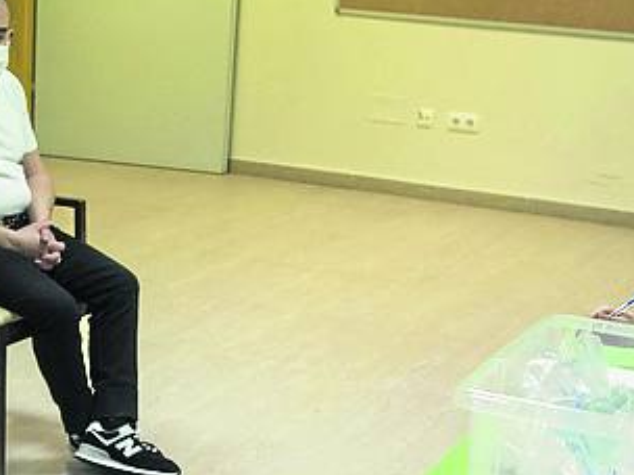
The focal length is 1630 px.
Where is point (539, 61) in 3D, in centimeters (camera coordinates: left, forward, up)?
(-92, 709, 73)

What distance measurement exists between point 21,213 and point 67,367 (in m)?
0.42

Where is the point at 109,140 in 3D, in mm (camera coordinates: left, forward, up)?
(999, 7836, 469)

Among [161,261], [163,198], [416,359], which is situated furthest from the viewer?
[163,198]

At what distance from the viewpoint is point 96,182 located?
7.32m

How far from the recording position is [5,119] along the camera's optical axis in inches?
154

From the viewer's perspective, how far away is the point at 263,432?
4201 millimetres

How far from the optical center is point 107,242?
244 inches

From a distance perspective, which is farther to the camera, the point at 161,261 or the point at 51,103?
the point at 51,103

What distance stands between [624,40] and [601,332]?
16.7 feet

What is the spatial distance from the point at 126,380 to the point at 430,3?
3714 millimetres

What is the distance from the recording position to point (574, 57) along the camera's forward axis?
7.03 metres

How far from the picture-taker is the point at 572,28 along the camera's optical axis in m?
6.99

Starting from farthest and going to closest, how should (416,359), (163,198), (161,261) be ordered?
(163,198)
(161,261)
(416,359)

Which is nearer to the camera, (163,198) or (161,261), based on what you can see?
(161,261)

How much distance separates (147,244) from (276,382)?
1.69 meters

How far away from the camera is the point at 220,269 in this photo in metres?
5.86

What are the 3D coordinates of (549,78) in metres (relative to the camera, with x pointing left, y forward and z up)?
(-0.96, 7.08, 0.66)

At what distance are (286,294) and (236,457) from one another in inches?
63.1

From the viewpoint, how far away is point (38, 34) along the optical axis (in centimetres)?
789

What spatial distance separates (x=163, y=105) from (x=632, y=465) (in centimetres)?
624

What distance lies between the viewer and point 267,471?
12.9ft
